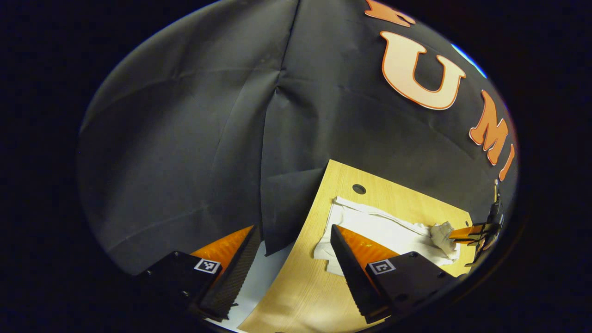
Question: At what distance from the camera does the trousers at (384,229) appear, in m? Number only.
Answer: 0.348

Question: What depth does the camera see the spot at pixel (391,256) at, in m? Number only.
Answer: 0.073

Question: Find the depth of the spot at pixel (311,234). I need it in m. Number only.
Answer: 0.332

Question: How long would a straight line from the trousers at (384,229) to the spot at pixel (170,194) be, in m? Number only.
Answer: 0.636

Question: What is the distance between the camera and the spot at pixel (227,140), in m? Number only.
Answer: 0.357

